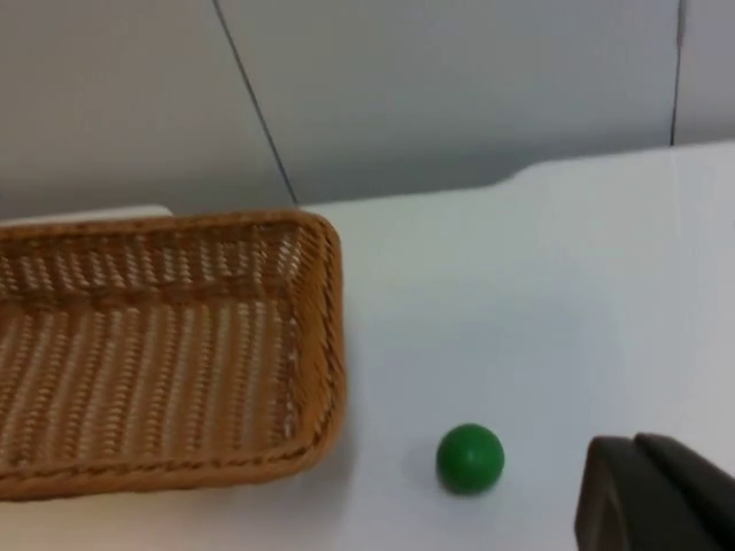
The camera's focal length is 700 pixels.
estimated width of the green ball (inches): 1.6
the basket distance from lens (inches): 23.1
